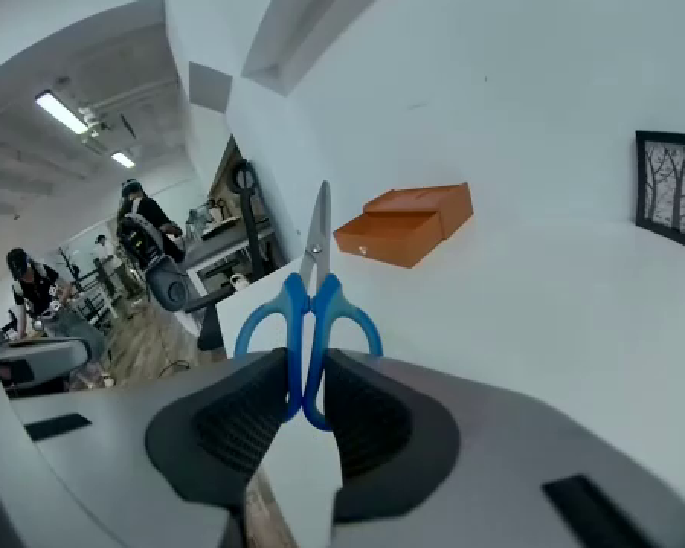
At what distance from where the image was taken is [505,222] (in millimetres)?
471

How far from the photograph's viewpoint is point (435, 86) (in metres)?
0.42

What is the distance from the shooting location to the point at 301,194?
1013mm

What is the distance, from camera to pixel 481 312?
0.979 feet

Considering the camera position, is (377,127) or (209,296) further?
(209,296)

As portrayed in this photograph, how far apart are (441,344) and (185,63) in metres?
1.38

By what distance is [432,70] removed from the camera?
403 millimetres

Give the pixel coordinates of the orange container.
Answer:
(412, 223)

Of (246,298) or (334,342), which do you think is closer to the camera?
(334,342)

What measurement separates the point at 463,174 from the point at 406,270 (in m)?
0.31

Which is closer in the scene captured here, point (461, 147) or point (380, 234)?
point (461, 147)

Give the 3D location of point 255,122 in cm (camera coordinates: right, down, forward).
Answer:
(-36.6, -65.7, 81.7)

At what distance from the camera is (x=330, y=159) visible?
897 millimetres

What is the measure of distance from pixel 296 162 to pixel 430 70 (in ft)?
2.31

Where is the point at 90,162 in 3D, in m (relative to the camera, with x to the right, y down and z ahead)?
(-5.796, -2.381, 2.985)

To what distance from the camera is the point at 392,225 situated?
629 mm

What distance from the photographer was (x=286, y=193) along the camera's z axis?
0.97m

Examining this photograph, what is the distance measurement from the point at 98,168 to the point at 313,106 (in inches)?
244.79
